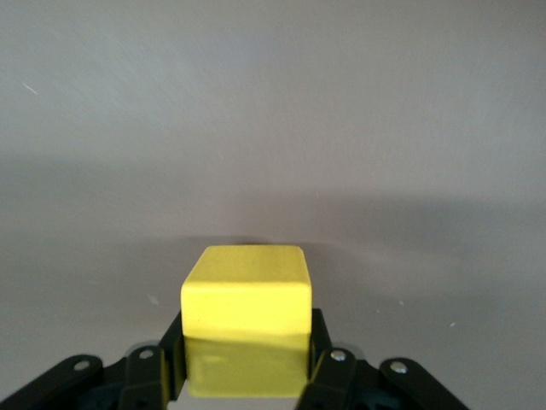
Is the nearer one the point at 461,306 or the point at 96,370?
the point at 96,370

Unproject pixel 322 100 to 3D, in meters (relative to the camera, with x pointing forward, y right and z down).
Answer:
(0.185, 0.026, -0.060)

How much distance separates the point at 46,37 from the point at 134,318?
0.17 m

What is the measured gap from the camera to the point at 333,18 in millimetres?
177

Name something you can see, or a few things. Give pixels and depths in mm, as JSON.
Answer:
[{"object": "block", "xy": [246, 316], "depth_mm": 129}]

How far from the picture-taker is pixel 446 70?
0.593 ft

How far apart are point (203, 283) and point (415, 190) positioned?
13.4 cm

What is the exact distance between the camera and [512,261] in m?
0.20

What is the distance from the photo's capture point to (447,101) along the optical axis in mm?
184

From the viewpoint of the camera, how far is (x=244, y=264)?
0.15 metres

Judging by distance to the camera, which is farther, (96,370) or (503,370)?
(503,370)

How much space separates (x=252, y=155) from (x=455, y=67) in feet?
0.40

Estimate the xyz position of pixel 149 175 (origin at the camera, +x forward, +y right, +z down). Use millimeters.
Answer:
(196, -75, -18)

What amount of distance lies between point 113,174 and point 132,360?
12.1 cm

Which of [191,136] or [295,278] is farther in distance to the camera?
[191,136]

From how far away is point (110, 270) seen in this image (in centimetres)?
20.8

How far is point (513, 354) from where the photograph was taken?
21.2 centimetres

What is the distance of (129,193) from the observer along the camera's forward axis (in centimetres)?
19.8
